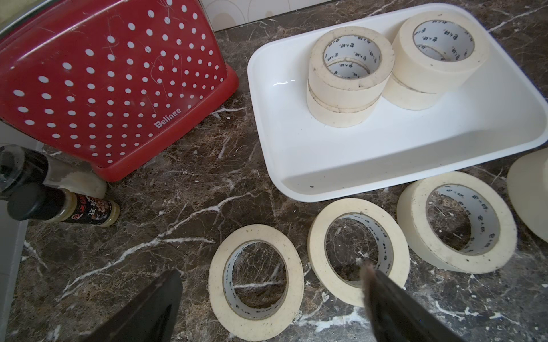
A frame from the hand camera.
Looking at the gripper, is the tape roll at <486, 253> off to its left or its right? Answer: right
Ignoring left-right and up-down, how far ahead of the fingers along the gripper's pointing direction is the small spice bottle at <60, 207>? Give it in centimetres. Answer: 12.6 cm
how far is the tape roll at <486, 253> in front of gripper along the direction its pointing
Give it in centimetres. Answer: 9.3 cm
lateral offset of the small spice bottle at <60, 207> from the gripper fingers? Give it in centimetres. Answer: 25.6 cm to the left
